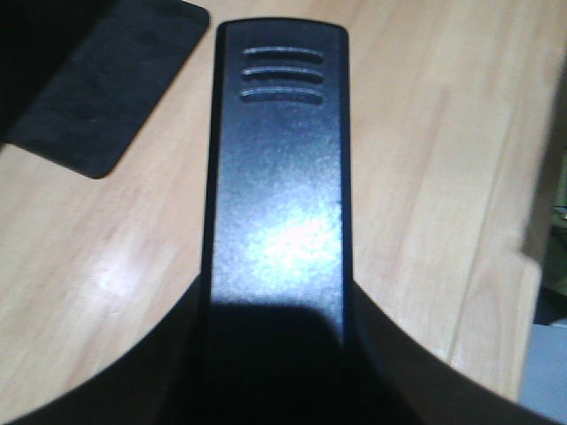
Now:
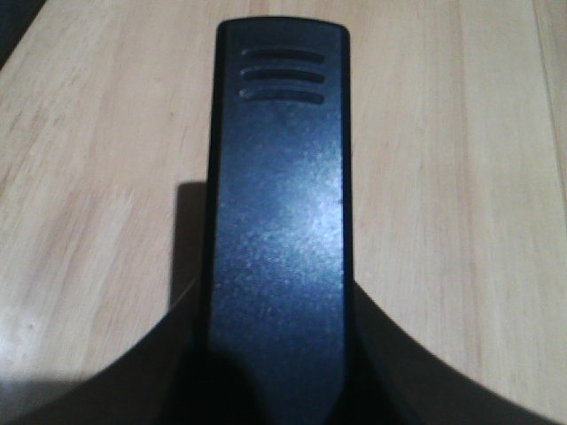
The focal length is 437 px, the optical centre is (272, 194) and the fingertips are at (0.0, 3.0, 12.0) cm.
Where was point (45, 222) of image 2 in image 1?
[130, 256]
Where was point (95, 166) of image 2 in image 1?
[162, 224]
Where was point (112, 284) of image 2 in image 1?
[157, 297]
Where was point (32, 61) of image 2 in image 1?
[138, 154]
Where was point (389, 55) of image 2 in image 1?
[367, 164]
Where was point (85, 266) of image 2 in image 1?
[144, 283]
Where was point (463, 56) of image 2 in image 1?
[426, 168]
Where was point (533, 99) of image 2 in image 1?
[472, 209]
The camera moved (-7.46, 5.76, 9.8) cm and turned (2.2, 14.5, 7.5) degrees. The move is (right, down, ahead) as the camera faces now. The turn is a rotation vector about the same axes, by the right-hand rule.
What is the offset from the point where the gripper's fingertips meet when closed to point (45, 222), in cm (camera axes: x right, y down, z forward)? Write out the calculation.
Same point in image 1: (130, 256)
Lens distortion: small
Corrected for the turn = (130, 256) rotated by (-2.2, -14.5, -7.5) degrees = (5, 311)
Disparity in y = 311 - 222 = 89 px
Pixels from centre = 311 - 194 = 117 px
Depth = (focal length × move down - pixels from centre × move ahead) / disparity = (437 × 5.76 - 117 × 9.8) / 89 = (2517.12 - 1146.6) / 89 = 1370.52 / 89 = 15.4 cm
Right of the camera = (x - centre x) × depth / focal length = (45 - 272) × 15.4 / 437 = -8.0 cm
Down from the camera = (y - centre y) × depth / focal length = (222 - 194) × 15.4 / 437 = 1.0 cm
Offset = (right, down, depth) - fingertips = (-8.0, 1.0, 15.4) - (0.0, 3.0, 12.0) = (-8.0, -2.0, 3.4) cm
Is that point where the fingertips would close? no
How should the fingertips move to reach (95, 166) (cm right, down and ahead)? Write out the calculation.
Same point in image 1: (162, 224)
Lens distortion: small
Corrected for the turn = (162, 224) rotated by (-2.2, -14.5, -7.5) degrees = (40, 268)
Disparity in y = 268 - 166 = 102 px
Pixels from centre = 268 - 194 = 74 px
Depth = (focal length × move down - pixels from centre × move ahead) / disparity = (437 × 5.76 - 74 × 9.8) / 102 = (2517.12 - 725.2) / 102 = 1791.92 / 102 = 17.6 cm
Right of the camera = (x - centre x) × depth / focal length = (95 - 272) × 17.6 / 437 = -7.1 cm
Down from the camera = (y - centre y) × depth / focal length = (166 - 194) × 17.6 / 437 = -1.1 cm
Offset = (right, down, depth) - fingertips = (-7.1, -1.1, 17.6) - (0.0, 3.0, 12.0) = (-7.1, -4.1, 5.6) cm
Is that point where the fingertips would close? no
